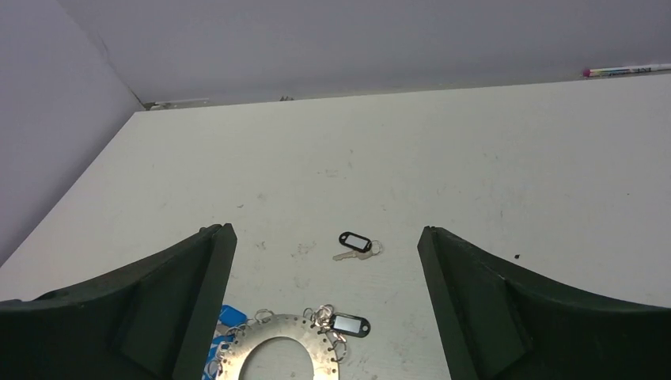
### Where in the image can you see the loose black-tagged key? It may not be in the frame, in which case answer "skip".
(x=356, y=241)

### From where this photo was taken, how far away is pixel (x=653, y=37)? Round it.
52 centimetres

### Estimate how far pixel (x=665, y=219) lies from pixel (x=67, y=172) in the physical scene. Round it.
103 centimetres

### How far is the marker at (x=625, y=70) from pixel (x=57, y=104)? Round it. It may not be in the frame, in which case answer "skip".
108 centimetres

